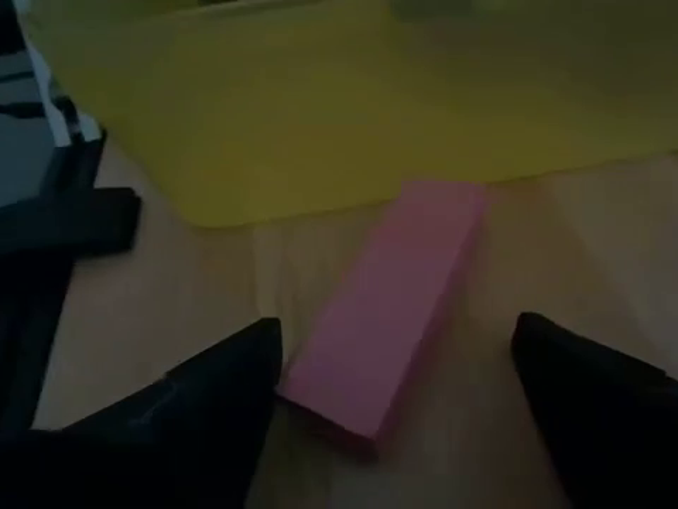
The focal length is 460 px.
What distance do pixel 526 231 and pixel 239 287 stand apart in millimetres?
80

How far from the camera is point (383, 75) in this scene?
4.07 inches

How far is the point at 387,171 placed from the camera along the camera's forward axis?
4.93 inches

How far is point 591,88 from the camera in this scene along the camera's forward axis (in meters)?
0.107

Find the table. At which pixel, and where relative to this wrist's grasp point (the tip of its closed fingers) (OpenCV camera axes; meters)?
(639,242), offset (0.058, -0.022, 0.001)

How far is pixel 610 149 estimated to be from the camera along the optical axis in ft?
0.398

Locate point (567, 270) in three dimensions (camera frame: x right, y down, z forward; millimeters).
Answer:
(55, 4, 108)

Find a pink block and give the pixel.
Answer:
[384, 318]

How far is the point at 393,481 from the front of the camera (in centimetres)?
8.7

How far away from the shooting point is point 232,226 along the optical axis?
0.484 feet

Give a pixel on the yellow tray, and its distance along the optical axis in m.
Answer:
[326, 115], 0.112 m

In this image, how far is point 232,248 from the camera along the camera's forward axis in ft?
0.467

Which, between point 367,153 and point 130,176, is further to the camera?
point 130,176

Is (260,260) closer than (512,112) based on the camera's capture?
No

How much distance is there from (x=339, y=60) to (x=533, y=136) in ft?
0.176

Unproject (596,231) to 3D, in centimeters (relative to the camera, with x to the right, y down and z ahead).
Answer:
(6.6, -0.6, 11.3)

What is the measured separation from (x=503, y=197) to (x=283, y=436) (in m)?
0.084

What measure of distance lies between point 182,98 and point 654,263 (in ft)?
0.391

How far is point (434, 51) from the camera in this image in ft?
0.348

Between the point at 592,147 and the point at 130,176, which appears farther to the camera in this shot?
the point at 130,176
